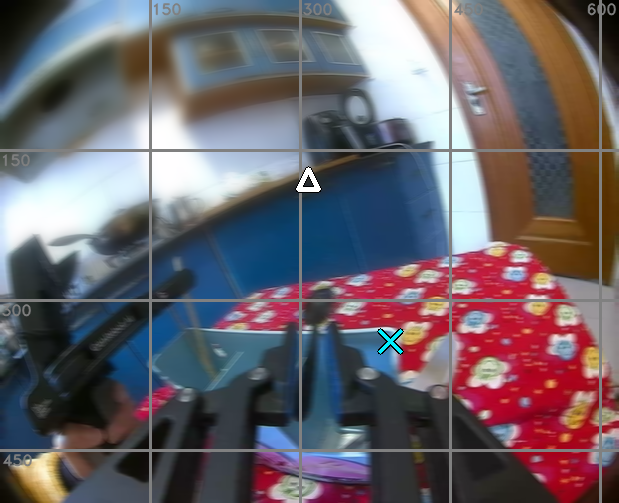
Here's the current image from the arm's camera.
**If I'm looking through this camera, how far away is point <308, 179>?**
Somewhere near 75.4 cm.

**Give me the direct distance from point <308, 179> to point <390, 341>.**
The distance is about 72.0 cm.

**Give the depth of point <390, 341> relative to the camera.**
Maybe 11.9 cm.

